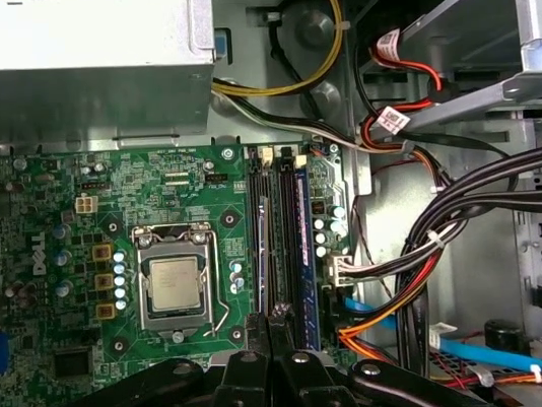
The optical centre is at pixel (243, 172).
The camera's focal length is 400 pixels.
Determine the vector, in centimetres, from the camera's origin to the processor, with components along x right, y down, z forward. (-4.5, 7.4, 25.3)
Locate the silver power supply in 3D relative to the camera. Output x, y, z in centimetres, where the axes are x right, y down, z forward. (-5.6, -4.8, 12.2)
